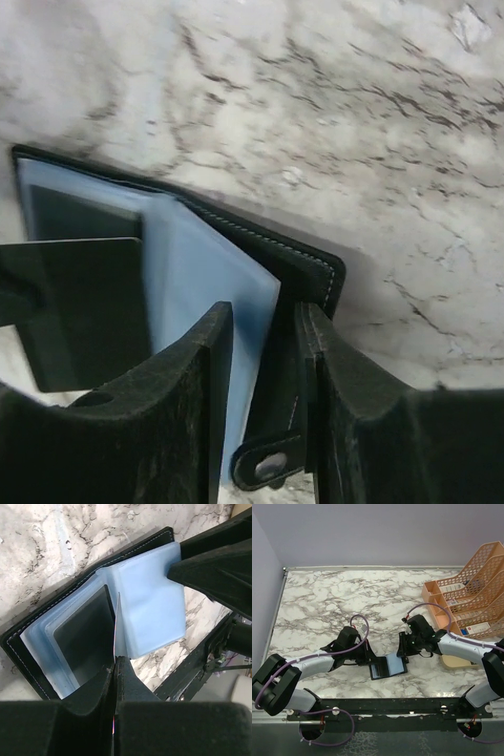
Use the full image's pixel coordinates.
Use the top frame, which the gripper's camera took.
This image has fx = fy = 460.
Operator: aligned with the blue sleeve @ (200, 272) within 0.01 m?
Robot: Nope.
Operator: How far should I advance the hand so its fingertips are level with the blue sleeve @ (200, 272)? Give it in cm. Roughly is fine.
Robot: Approximately 2 cm.
